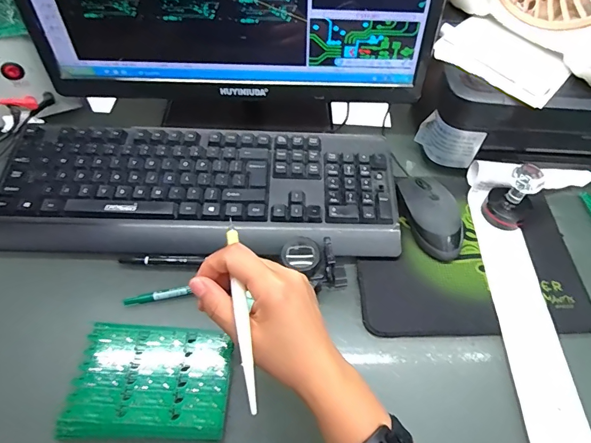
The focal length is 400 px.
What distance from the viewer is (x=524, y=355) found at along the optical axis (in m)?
0.380

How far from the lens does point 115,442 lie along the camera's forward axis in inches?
13.38

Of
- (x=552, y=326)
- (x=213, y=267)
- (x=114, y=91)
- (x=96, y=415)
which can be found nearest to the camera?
(x=213, y=267)

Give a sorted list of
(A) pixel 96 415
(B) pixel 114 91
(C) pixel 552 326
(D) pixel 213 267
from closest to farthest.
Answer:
(D) pixel 213 267 < (A) pixel 96 415 < (C) pixel 552 326 < (B) pixel 114 91

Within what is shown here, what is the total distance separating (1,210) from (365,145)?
1.328ft

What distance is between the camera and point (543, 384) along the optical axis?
364 millimetres

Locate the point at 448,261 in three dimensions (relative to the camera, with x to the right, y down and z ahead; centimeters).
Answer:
(17.2, 4.5, 43.9)

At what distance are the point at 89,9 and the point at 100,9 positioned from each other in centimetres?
1.2

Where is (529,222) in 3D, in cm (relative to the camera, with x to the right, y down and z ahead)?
(28.5, 0.1, 47.1)

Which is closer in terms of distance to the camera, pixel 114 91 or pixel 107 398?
pixel 107 398

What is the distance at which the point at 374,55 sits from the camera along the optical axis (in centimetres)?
46.6

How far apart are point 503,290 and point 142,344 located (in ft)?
1.219

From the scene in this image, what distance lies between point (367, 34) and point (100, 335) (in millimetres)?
413

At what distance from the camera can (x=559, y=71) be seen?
0.450 meters

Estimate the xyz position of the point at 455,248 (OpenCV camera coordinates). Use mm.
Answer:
(177, 30, 435)

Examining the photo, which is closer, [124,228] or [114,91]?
[124,228]

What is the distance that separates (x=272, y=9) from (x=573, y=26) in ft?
1.064

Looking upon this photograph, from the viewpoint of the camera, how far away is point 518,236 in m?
0.463

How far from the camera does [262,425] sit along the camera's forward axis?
0.348 m

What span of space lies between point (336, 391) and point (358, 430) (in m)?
0.029

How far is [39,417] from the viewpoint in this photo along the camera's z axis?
13.76 inches

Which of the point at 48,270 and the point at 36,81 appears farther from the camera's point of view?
the point at 36,81

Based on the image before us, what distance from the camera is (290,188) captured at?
0.463 meters
